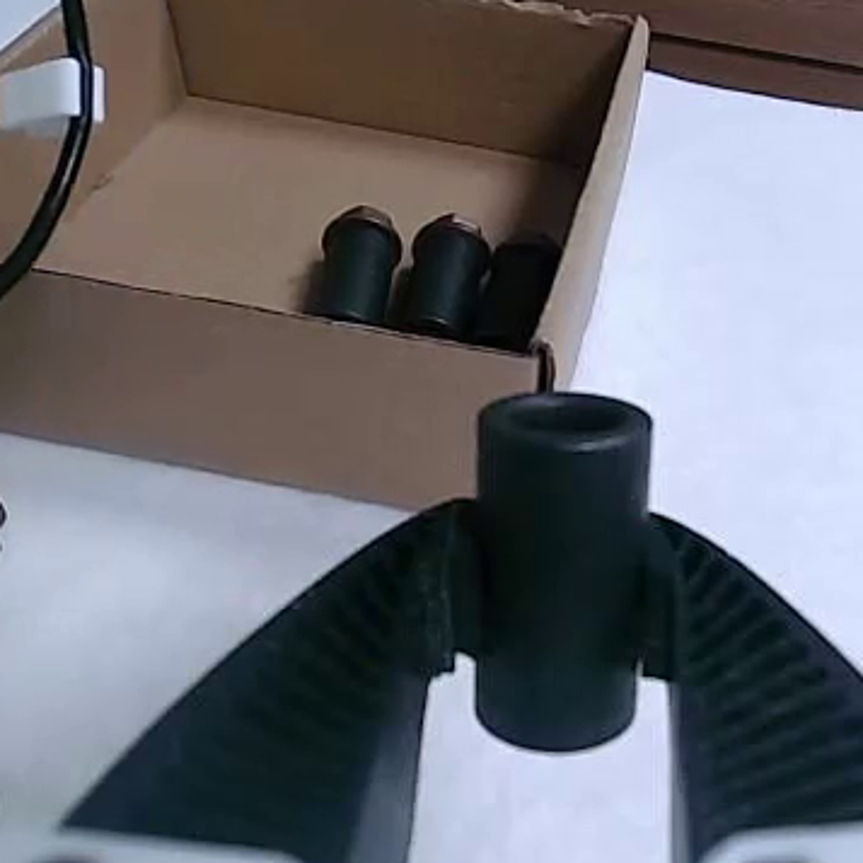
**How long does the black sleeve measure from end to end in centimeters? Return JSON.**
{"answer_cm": 4.2}

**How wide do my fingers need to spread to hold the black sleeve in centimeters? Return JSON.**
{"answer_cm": 2.0}

